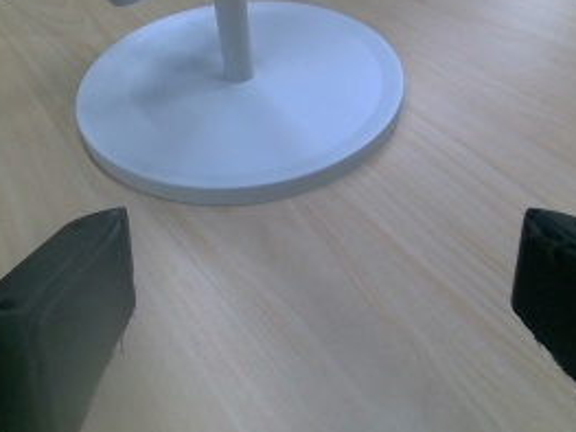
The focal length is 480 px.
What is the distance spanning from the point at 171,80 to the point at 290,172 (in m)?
0.118

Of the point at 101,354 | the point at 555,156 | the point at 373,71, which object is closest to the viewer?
the point at 101,354

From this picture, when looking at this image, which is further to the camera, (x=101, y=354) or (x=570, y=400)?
(x=570, y=400)

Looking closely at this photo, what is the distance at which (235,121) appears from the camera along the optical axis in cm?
27.4

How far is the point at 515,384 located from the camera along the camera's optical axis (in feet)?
0.590

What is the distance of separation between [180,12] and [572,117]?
303 mm

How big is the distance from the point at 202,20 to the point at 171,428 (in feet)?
0.944

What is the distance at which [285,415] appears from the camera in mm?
175

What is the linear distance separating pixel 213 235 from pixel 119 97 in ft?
0.412

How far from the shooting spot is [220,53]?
1.058 ft

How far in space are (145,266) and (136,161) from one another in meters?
0.064

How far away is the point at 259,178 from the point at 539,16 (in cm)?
27.5

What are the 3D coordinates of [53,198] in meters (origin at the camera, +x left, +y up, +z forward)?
(0.126, 0.010, 0.253)

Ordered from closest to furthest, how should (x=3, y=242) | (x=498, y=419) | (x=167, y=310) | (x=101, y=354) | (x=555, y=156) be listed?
(x=101, y=354) < (x=498, y=419) < (x=167, y=310) < (x=3, y=242) < (x=555, y=156)

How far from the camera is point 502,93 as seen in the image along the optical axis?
0.980ft

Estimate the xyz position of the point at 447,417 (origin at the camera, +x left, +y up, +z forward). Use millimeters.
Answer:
(-57, -72, 173)

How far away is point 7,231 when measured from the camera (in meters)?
0.239

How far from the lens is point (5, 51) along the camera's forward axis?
36.1cm

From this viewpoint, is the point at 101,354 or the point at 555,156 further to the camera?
the point at 555,156

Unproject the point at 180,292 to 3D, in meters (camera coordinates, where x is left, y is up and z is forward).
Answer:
(0.048, -0.034, 0.211)

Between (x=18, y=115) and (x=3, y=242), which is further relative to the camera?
(x=18, y=115)

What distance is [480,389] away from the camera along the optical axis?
0.589 feet

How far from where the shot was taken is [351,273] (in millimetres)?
215
